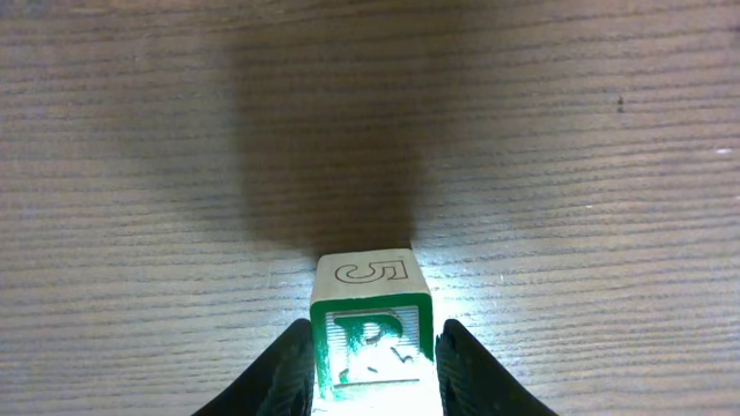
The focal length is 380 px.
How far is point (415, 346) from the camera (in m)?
0.089
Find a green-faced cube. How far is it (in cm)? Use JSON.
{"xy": [371, 298], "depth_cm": 8.7}
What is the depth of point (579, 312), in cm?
12.9
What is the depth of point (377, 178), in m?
0.113
